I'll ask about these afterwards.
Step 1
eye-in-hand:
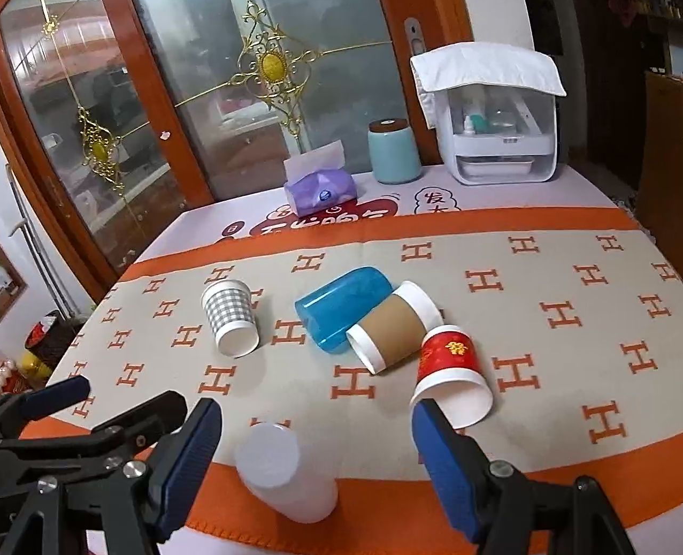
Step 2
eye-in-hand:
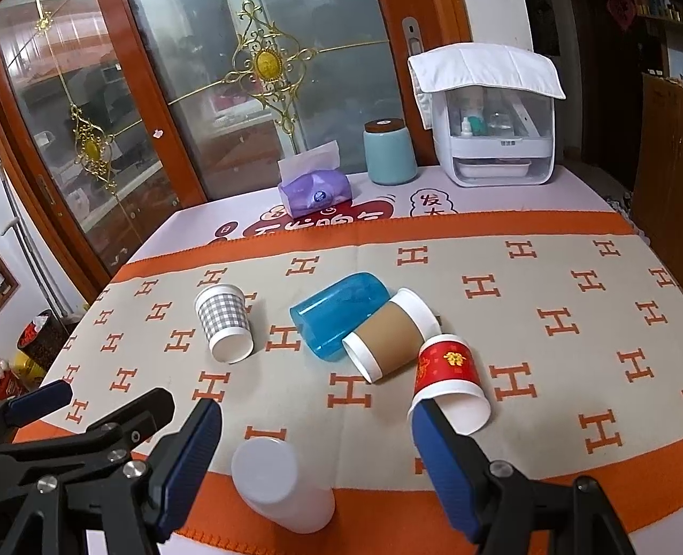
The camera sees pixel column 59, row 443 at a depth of 3 inches.
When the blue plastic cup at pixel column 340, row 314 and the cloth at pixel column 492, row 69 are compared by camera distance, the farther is the cloth.
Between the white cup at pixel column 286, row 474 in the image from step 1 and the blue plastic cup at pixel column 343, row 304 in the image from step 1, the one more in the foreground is the white cup.
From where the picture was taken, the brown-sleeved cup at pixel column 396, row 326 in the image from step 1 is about 12 inches away.
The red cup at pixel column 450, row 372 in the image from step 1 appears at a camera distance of 9 inches.
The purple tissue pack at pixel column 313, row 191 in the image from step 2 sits 25 inches from the camera.
